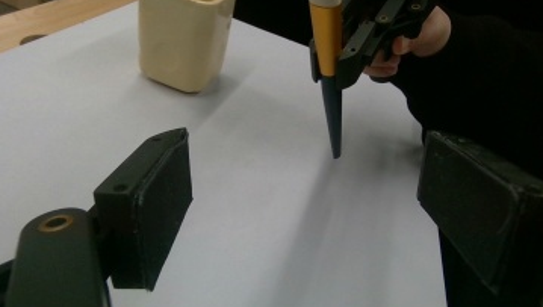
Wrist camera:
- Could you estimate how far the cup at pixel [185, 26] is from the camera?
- 0.326 metres
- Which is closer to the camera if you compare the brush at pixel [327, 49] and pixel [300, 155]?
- the brush at pixel [327, 49]
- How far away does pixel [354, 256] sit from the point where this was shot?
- 0.284 metres
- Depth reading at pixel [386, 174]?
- 0.371 metres
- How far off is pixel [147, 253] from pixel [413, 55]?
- 0.298 metres
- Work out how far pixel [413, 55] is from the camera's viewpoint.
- 0.298 metres
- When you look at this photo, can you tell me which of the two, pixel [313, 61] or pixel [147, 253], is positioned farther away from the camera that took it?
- pixel [313, 61]
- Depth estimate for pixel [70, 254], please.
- 0.058 metres
